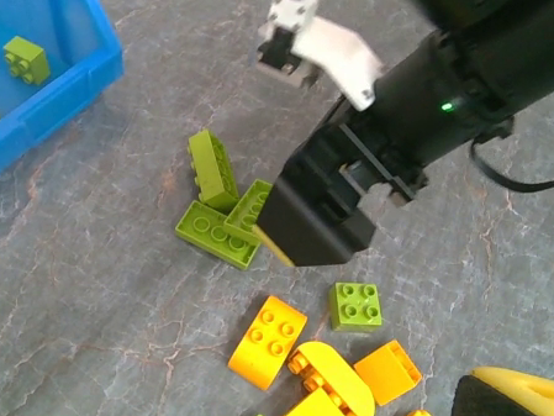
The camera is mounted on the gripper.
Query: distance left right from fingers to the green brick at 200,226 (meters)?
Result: 0.015 m left.
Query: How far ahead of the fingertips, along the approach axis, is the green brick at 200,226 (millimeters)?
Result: About 274 mm.
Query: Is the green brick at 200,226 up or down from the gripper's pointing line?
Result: Down.
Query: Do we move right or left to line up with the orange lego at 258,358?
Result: Right.
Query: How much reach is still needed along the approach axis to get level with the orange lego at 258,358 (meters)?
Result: About 0.185 m.
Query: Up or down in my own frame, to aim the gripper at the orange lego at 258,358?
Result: Down.
